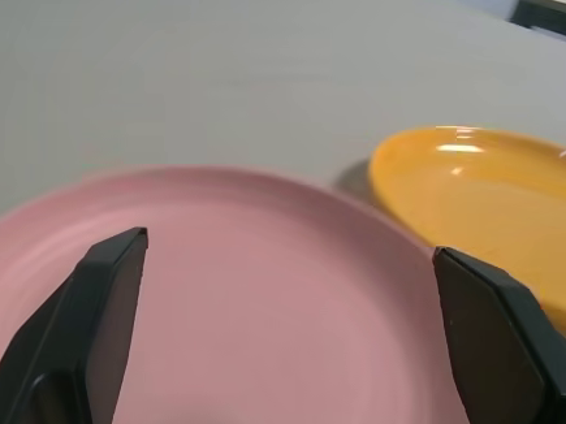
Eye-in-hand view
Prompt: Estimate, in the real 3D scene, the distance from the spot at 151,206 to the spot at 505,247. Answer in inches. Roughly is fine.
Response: approximately 8 inches

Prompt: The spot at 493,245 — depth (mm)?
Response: approximately 299 millimetres

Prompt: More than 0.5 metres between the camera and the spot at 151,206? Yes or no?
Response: no

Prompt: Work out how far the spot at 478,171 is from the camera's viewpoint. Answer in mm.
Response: approximately 368 millimetres

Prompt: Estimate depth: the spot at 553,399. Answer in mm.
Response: approximately 80 millimetres

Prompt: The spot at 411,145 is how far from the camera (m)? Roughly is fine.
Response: approximately 0.35 metres

